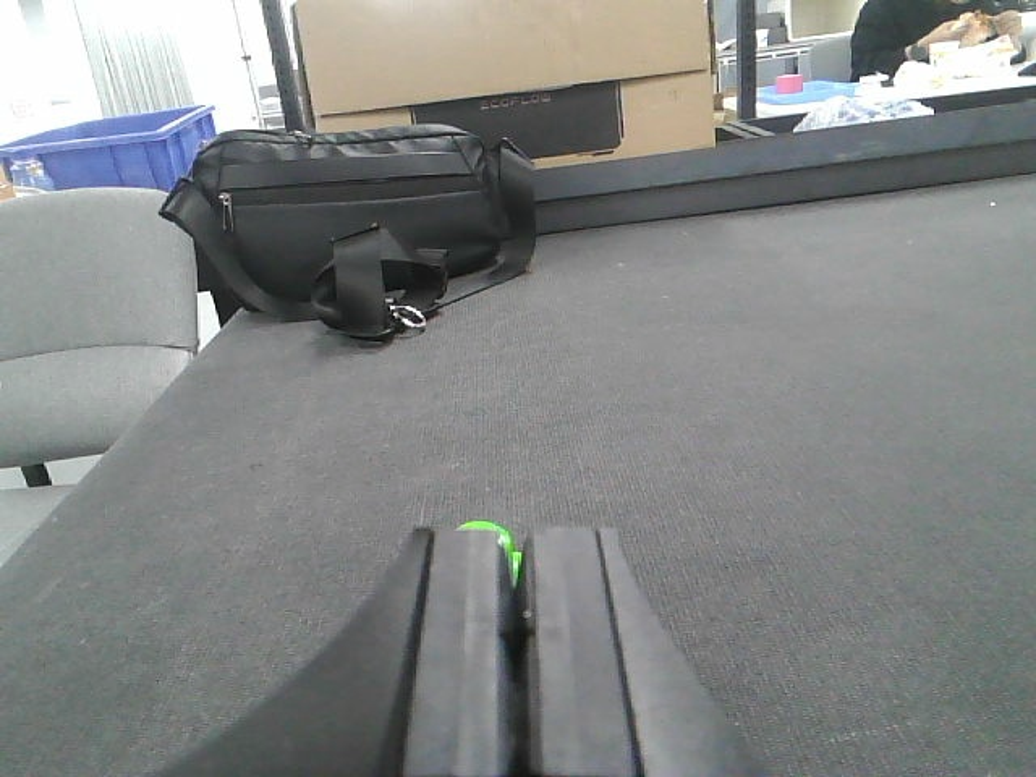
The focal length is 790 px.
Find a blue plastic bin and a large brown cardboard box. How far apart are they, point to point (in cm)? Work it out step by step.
Blue plastic bin: pixel (146, 149), depth: about 139.5 cm
Large brown cardboard box: pixel (577, 80), depth: about 88.4 cm
Offset across the image: about 70.3 cm
Depth offset = 139.5 - 88.4 = 51.1 cm
Total distance = sqrt(offset across the image^2 + depth offset^2) = sqrt(70.3^2 + 51.1^2) = 86.9 cm
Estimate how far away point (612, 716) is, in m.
0.073
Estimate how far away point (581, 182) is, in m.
0.896
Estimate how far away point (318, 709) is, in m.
0.072
